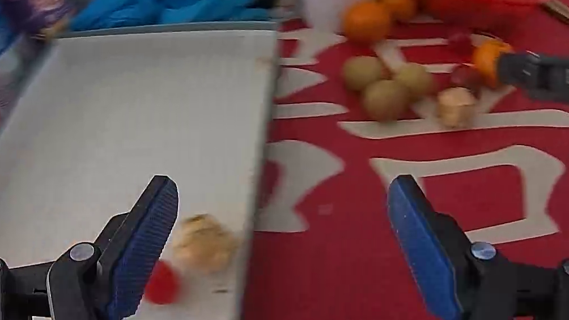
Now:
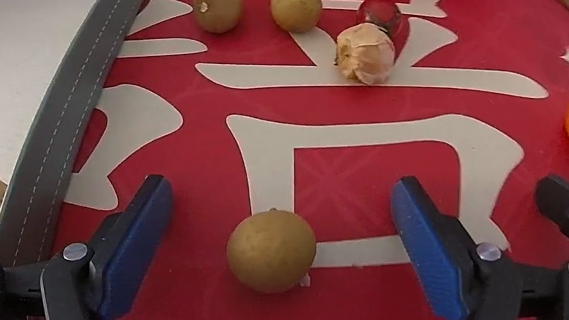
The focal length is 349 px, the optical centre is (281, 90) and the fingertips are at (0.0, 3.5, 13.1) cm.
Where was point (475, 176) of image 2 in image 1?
[533, 187]
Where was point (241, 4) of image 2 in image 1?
[369, 76]
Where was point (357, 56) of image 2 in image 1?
[458, 112]
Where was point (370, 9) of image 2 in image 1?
[459, 75]
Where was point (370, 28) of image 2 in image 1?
[463, 91]
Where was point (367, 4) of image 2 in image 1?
[456, 71]
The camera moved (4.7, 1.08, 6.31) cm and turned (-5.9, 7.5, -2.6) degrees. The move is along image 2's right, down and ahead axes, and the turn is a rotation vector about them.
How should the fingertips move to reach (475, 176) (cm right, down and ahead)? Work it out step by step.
Match in image 1: (533, 187)
Lens distortion: too large to triangulate
Depth by eye ~ 12.6 cm
Right of the camera ~ 8.0 cm
Down from the camera ~ 3.6 cm
Offset = (right, down, depth) - fingertips = (8.0, 3.6, 12.6) - (0.0, 3.5, 13.1) = (8.0, 0.1, -0.5) cm
Is that point where the fingertips would close? no
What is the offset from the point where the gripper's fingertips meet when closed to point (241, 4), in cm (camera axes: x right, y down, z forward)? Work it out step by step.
Match in image 1: (369, 76)
Lens distortion: small
With the camera's turn undone = (369, 76) rotated by (5.9, -7.5, 2.6) degrees = (324, 43)
Shift in x = 324 - 241 = 83 px
Pixels from centre = 324 - 281 = 43 px
Depth = (focal length * move right - pixels from centre * move ahead) / shift = (349 * 4.7 - 43 * 6.31) / 83 = (1640.3 - 271.33) / 83 = 1368.97 / 83 = 16.5 cm
Right of the camera ~ -2.0 cm
Down from the camera ~ -4.2 cm
Offset = (right, down, depth) - fingertips = (-2.0, -4.2, 16.5) - (0.0, 3.5, 13.1) = (-2.0, -7.7, 3.4) cm
Is that point where the fingertips would close? no
